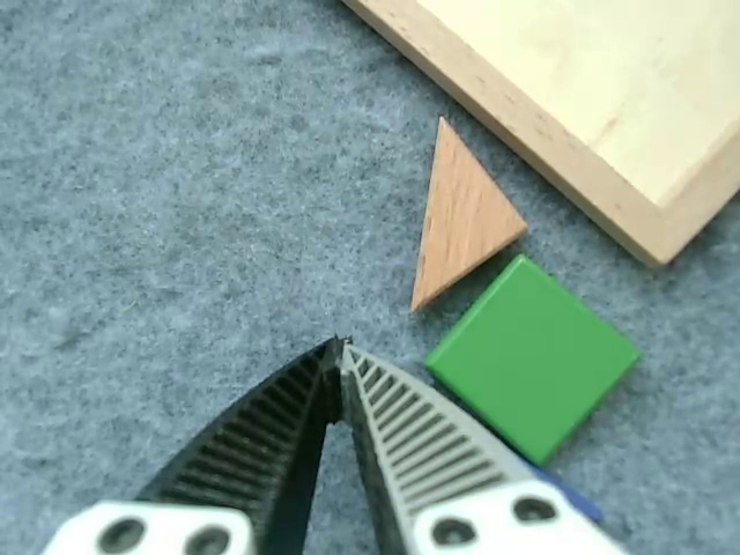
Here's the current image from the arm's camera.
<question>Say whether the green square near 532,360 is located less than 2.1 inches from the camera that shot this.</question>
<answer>no</answer>
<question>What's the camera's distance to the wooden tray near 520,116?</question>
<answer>4.9 inches from the camera.</answer>
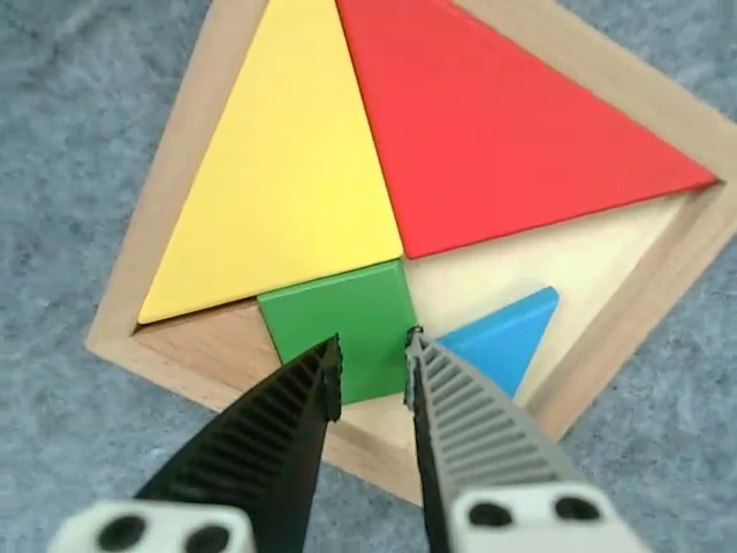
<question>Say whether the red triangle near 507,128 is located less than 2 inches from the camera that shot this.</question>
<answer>no</answer>
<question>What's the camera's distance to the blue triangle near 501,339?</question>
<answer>5.1 inches from the camera.</answer>
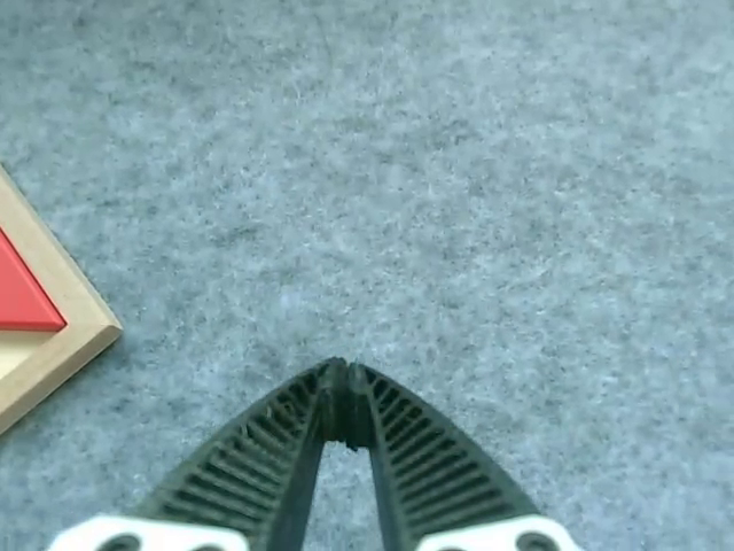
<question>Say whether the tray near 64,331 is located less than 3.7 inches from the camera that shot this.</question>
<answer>no</answer>
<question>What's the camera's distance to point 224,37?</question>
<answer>8.0 inches from the camera.</answer>
